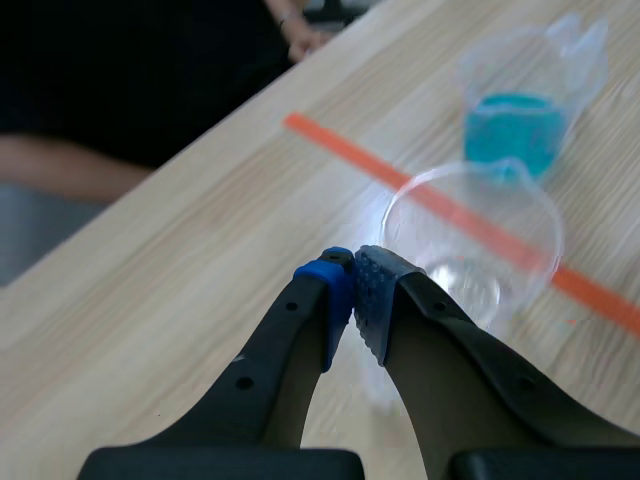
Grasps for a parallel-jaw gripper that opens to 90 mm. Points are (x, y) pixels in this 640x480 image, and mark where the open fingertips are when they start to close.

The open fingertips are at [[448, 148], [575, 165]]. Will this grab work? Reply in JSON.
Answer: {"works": false, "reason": "slips"}

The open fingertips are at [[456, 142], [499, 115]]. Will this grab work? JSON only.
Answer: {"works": true}

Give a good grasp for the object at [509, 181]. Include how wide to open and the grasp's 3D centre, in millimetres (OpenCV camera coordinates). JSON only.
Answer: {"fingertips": [[455, 119], [577, 128]], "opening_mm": 85, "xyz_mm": [144, -94, 295]}

